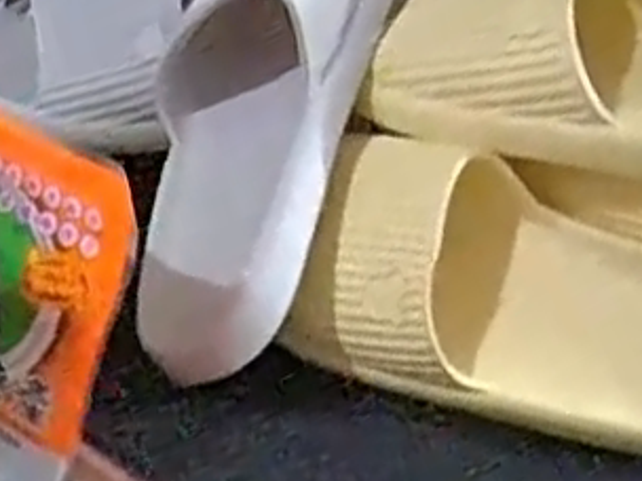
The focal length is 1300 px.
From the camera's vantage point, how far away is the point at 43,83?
640 mm

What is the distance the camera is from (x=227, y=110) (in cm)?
57.6

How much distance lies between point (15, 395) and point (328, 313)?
0.444ft

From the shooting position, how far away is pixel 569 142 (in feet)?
1.75

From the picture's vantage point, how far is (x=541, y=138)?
0.54 meters

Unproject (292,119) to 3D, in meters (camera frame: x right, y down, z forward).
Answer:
(-0.012, -0.051, 0.541)

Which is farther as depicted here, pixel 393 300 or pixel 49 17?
pixel 49 17

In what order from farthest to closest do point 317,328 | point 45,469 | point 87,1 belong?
point 87,1 → point 317,328 → point 45,469

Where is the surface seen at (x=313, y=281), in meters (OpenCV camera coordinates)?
(-0.004, 0.017, 0.552)

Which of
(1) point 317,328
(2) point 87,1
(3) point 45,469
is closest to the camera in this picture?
(3) point 45,469

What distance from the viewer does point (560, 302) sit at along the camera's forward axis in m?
0.56

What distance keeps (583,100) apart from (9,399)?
25.5cm

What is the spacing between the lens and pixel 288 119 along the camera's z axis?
0.54m

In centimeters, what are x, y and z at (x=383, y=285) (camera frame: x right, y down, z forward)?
(2.5, 1.8, 53.2)

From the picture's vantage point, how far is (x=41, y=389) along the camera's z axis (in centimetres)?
49.3

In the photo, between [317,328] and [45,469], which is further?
[317,328]

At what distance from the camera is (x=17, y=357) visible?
0.49 m

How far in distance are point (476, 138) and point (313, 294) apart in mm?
94

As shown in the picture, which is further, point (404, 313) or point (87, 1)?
point (87, 1)

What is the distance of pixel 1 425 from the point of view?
50.1 cm

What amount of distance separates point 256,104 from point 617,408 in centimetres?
19.9

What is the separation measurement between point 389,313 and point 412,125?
0.283 ft
